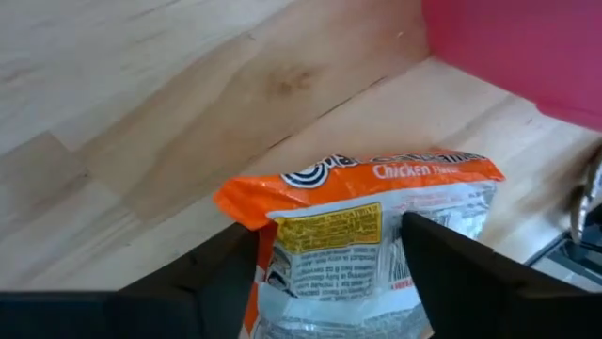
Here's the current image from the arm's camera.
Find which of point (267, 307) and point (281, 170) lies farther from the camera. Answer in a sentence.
Measured from the camera, the farther of point (267, 307) and point (281, 170) is point (281, 170).

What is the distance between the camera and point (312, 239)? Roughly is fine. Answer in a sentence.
The z-distance from the camera to point (312, 239) is 0.09 m.

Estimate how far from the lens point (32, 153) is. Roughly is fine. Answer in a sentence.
Point (32, 153) sits 0.08 m from the camera.

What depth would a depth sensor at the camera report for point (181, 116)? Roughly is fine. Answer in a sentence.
The range from the camera to point (181, 116) is 0.09 m.

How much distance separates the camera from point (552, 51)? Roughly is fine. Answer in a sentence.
In camera coordinates, point (552, 51) has a depth of 0.08 m.

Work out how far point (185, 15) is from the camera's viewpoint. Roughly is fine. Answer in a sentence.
The photo places point (185, 15) at a depth of 0.08 m.

